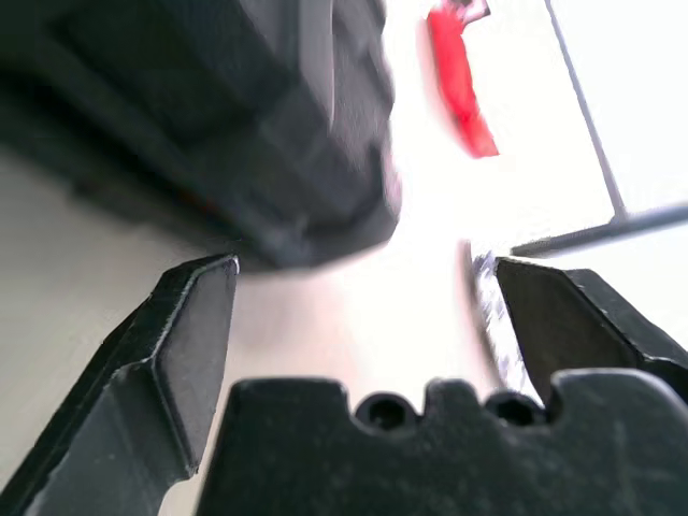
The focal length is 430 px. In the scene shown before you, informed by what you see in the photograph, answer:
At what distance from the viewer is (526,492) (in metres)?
0.041

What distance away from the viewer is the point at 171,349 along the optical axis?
0.205 feet

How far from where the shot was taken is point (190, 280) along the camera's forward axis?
76 mm

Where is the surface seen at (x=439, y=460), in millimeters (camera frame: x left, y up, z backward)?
(-10, -21, -44)

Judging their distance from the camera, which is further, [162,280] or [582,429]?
[162,280]

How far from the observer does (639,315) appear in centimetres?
6.5

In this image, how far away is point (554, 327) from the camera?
79 mm

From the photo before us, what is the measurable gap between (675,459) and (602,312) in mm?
26

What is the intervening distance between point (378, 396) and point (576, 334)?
39mm

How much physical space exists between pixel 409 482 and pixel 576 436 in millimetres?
20

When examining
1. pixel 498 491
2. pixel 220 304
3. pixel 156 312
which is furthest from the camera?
pixel 220 304

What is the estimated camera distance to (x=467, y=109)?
52.6 cm

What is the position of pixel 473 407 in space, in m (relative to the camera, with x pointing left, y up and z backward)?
(-0.017, -0.019, -0.052)

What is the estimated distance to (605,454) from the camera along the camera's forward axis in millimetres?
44

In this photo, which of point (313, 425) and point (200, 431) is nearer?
point (313, 425)

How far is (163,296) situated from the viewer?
71 millimetres

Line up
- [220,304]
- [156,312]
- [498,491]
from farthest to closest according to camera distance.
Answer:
1. [220,304]
2. [156,312]
3. [498,491]

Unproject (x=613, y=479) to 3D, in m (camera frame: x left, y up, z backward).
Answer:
(-0.028, -0.023, -0.042)

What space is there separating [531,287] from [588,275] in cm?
1.3

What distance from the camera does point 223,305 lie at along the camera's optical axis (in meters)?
0.093

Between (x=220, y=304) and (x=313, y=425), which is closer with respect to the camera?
(x=313, y=425)
